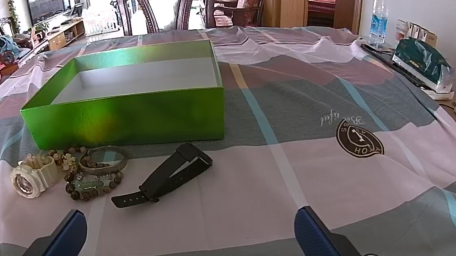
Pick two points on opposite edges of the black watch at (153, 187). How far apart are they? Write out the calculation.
Physical size ≈ 9.5 cm
Opposite edges: (127, 207), (202, 151)
Apparent size = √((202 − 127)² + (207 − 151)²) = 94 px
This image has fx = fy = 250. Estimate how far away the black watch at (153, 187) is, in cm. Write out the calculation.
Depth = focal length × physical size / apparent size = 250 × 9.5 / 94 = 25.3 cm
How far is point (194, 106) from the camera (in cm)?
28.3
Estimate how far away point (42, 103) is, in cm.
33.6
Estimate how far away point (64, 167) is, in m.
0.277
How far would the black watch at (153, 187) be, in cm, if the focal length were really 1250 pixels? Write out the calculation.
Depth = focal length × physical size / apparent size = 1250 × 9.5 / 94 = 126.3 cm
